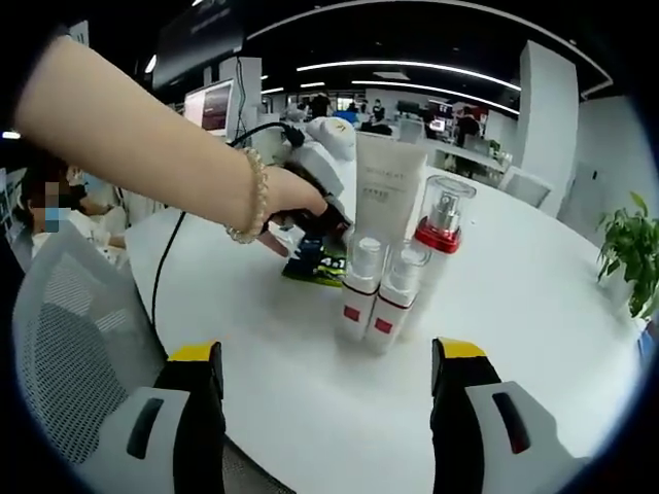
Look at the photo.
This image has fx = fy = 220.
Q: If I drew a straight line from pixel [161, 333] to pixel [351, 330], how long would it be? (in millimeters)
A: Around 229 millimeters.
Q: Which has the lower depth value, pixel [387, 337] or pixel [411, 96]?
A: Pixel [387, 337].
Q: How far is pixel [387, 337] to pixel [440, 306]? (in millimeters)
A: Around 121 millimeters.
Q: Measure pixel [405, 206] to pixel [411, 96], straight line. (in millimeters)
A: Around 5307 millimeters.
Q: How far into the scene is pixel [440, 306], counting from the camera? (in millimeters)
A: Around 252 millimeters.
